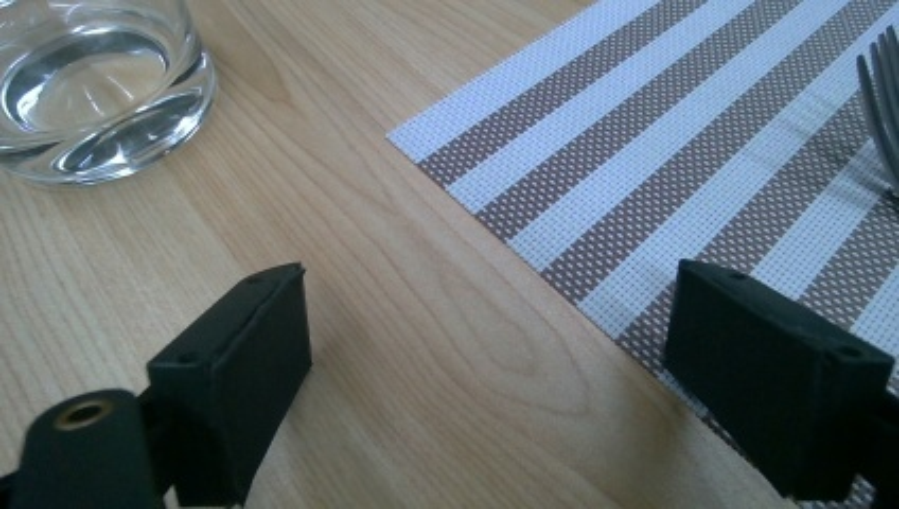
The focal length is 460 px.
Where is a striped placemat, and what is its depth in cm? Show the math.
Position in the image: (656, 143)
Edges: (452, 195), (889, 195)
Apparent size = 889 − 452 = 437 px
True size ≈ 11.9 cm
Depth = focal length × true size ÷ apparent size = 460 × 11.9 ÷ 437 = 12.5 cm
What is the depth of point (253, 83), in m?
0.14
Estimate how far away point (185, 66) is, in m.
0.13
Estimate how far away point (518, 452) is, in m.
0.09
